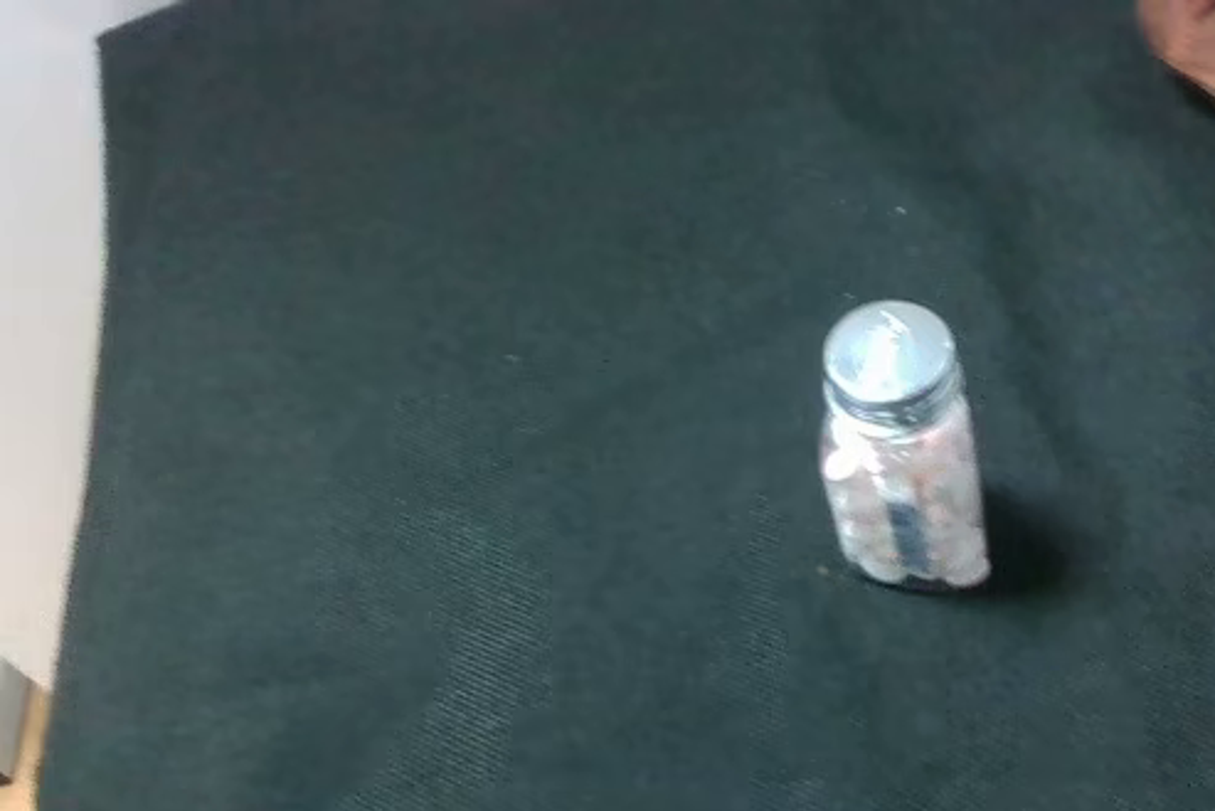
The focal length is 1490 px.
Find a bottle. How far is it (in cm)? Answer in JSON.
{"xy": [900, 474], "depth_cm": 37.1}
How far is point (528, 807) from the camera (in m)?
0.399
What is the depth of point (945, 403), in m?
0.355
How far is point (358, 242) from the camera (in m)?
0.522
